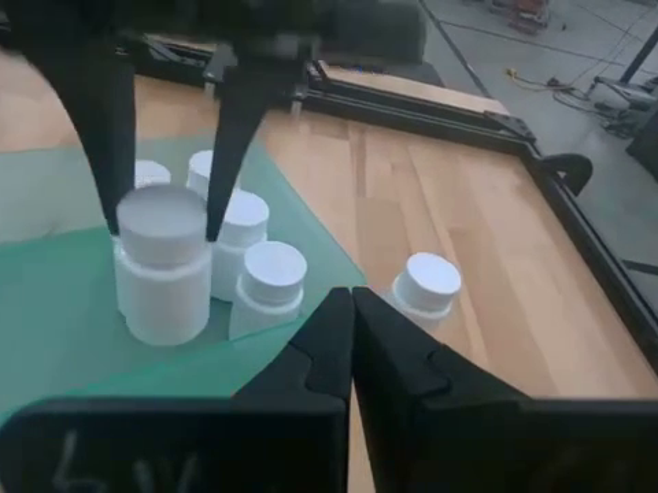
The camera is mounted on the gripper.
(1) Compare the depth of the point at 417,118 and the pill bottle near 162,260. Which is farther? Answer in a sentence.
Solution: When the point at 417,118 and the pill bottle near 162,260 are compared by camera distance, the farther is the point at 417,118.
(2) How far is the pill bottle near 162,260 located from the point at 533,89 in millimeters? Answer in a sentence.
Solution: Taking depth into account, the pill bottle near 162,260 and the point at 533,89 are 4322 millimetres apart.
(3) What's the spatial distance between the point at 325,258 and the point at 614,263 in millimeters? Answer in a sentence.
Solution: Measured in 3D, the distance from the point at 325,258 to the point at 614,263 is 327 millimetres.
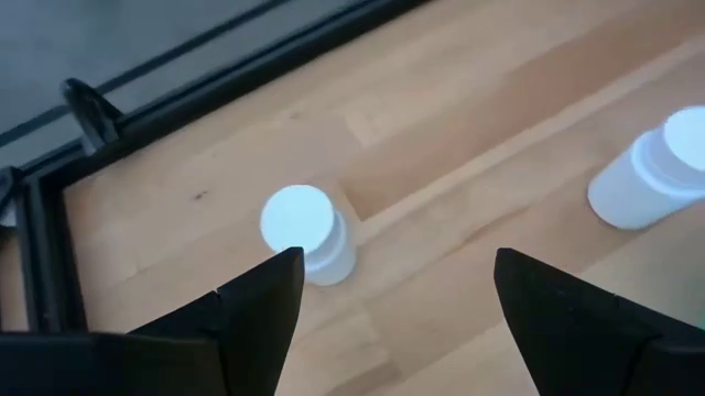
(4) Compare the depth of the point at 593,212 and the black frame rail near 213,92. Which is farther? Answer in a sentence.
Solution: When the point at 593,212 and the black frame rail near 213,92 are compared by camera distance, the farther is the black frame rail near 213,92.
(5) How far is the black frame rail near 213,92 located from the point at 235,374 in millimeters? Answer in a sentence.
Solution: Taking depth into account, the black frame rail near 213,92 and the point at 235,374 are 257 millimetres apart.
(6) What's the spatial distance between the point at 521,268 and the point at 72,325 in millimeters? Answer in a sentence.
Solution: Measured in 3D, the distance from the point at 521,268 to the point at 72,325 is 254 millimetres.
